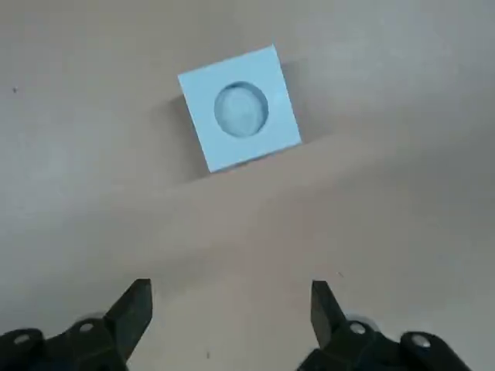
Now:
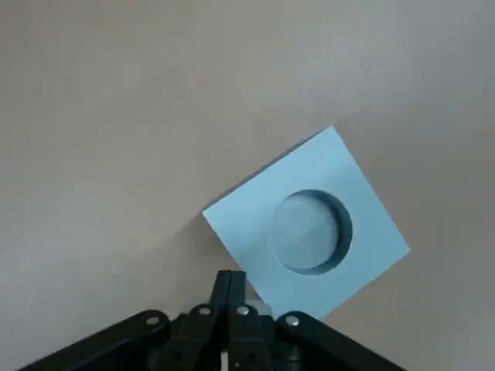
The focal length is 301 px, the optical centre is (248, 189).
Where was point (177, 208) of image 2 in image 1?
[167, 87]
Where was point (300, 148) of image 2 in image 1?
[249, 54]
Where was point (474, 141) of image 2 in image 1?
[393, 105]
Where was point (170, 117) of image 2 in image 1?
[179, 19]
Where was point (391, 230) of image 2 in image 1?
[292, 125]
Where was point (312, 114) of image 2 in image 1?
[281, 47]
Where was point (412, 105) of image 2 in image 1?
[356, 63]
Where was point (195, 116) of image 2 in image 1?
[196, 24]
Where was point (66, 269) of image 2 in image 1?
[81, 107]
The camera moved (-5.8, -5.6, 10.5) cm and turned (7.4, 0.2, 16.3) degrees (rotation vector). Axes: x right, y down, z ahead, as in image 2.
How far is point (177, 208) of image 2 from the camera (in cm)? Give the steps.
Same point in image 1: (167, 87)
Lens distortion: small
With the camera's turn undone = (167, 87) rotated by (-7.4, -0.2, -16.3) degrees = (149, 154)
Disparity in y = 154 - 208 = -54 px
Pixels from centre = 154 - 189 = -35 px
Depth = (focal length × move down - pixels from centre × move ahead) / disparity = (301 × (-5.6) - (-35) × 10.5) / (-54) = (-1685.6 - (-367.5)) / (-54) = -1318.1 / (-54) = 24.4 cm
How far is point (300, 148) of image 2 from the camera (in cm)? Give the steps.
Same point in image 1: (249, 54)
Lens distortion: small
With the camera's turn undone = (249, 54) rotated by (-7.4, -0.2, -16.3) degrees = (217, 103)
Disparity in x = 217 - 300 = -83 px
Pixels from centre = 217 - 248 = -31 px
Depth = (focal length × move right - pixels from centre × move ahead) / disparity = (301 × (-5.8) - (-31) × 10.5) / (-83) = (-1745.8 - (-325.5)) / (-83) = -1420.3 / (-83) = 17.1 cm
